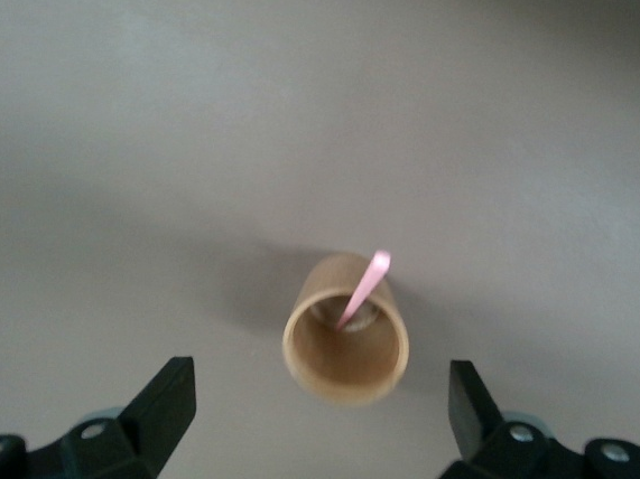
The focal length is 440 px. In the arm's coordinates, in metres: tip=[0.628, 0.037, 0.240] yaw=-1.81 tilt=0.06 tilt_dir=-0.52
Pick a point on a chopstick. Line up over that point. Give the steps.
Chopstick: pixel (364, 289)
Spot straight below the gripper: (333, 291)
Offset right in the picture ≈ 0.019 m
Offset up in the picture ≈ 0.012 m
Picture right, in the arm's axes = (cos(yaw), sin(yaw)) = (cos(-1.81), sin(-1.81)) = (-0.237, -0.972)
Picture up, in the arm's axes = (-sin(yaw), cos(yaw)) = (0.972, -0.237)
Move = offset right × picture right + offset up × picture up = 0.019 × (-0.237, -0.972) + 0.012 × (0.972, -0.237) = (0.007, -0.021) m
New position = tip + move = (0.628, 0.037) + (0.007, -0.021) = (0.635, 0.016) m
Distance to move = √(0.007² + (-0.021)²) = 0.022 m
Lined up already (within 0.02 m)? 0.022 ≥ 0.02, so no
